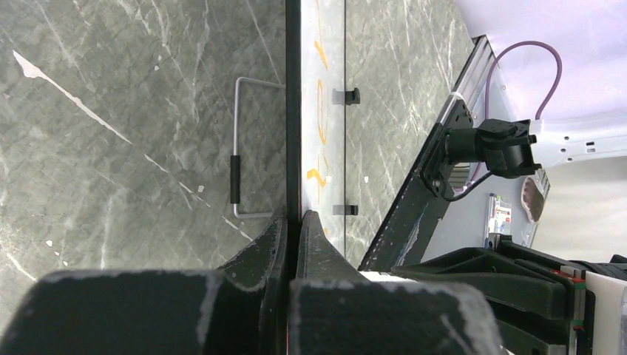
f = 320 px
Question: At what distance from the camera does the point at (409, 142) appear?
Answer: 53.8 cm.

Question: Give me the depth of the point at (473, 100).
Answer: 66.7 cm.

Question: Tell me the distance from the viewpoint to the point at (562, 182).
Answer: 119.1 cm.

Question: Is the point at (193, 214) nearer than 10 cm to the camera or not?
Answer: Nope.

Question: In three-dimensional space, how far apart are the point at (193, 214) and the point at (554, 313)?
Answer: 30.1 cm.

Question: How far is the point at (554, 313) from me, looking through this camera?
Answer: 19.2 cm.

